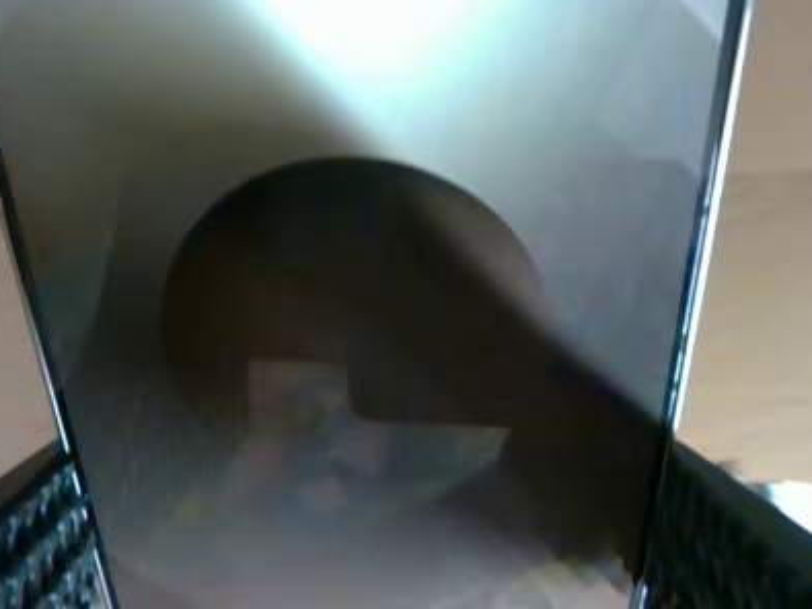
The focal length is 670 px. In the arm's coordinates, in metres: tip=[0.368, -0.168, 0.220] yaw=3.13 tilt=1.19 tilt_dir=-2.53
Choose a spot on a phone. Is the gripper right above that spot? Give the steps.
Phone: pixel (354, 85)
Spot straight below the gripper: (379, 476)
Error right in the image ≈ -0.029 m
Error up in the image ≈ 0.047 m
Image right, in the arm's axes = (cos(yaw), sin(yaw)) = (cos(3.13), sin(3.13)) = (-1.000, 0.012)
Image up, in the arm's axes = (-sin(yaw), cos(yaw)) = (-0.012, -1.000)
Move = error right × image right + error up × image up = -0.029 × (-1.000, 0.012) + 0.047 × (-0.012, -1.000) = (0.028, -0.047) m
Target = tip + move = (0.368, -0.168) + (0.028, -0.047) = (0.396, -0.215) m
Distance to move = √(0.028² + (-0.047)²) = 0.055 m
Lined up (within 0.02 m)? 0.055 ≥ 0.02, so no
